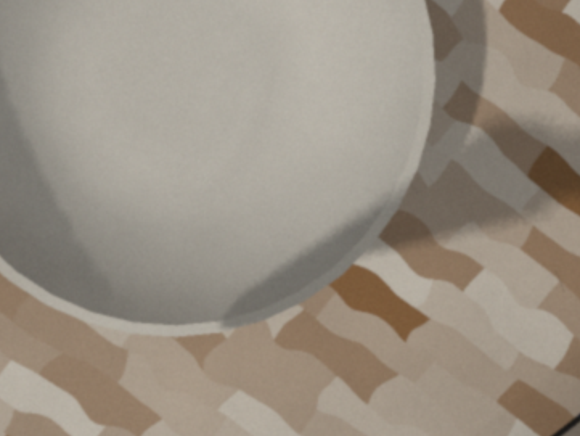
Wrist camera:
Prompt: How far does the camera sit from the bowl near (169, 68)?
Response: about 18.9 centimeters

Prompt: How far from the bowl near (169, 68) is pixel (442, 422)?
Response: about 13.9 centimeters

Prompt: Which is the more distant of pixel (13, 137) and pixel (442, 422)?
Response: pixel (442, 422)

